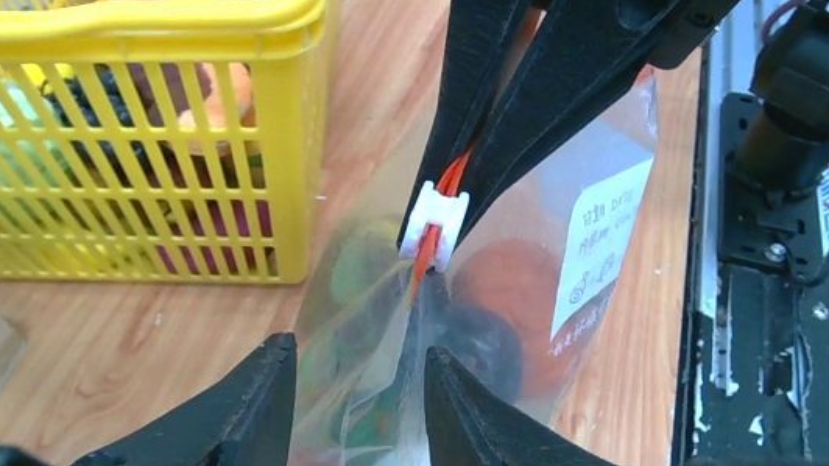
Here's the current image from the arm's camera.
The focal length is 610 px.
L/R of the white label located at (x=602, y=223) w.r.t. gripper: Right.
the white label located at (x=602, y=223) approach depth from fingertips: 77 millimetres.
